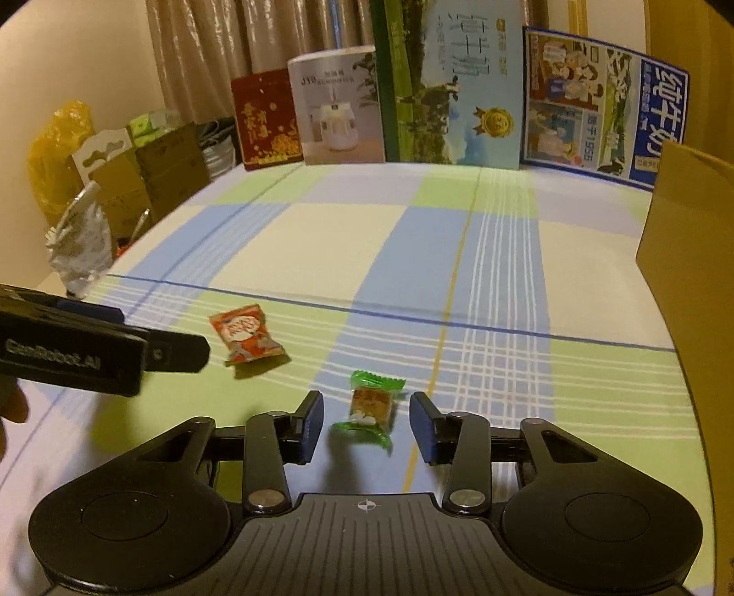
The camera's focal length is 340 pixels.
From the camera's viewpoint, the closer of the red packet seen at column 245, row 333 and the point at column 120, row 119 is the red packet seen at column 245, row 333.
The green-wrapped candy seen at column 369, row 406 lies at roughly 17.8 cm from the camera.
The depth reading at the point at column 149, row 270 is 34.0 cm.
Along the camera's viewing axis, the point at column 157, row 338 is 12.0 cm out.
